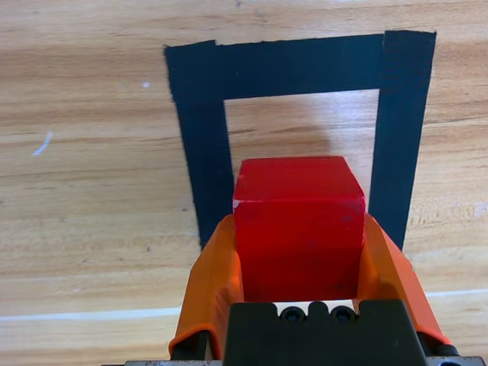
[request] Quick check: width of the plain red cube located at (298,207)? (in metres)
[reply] 0.041 metres
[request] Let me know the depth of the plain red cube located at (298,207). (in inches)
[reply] 4.2 inches
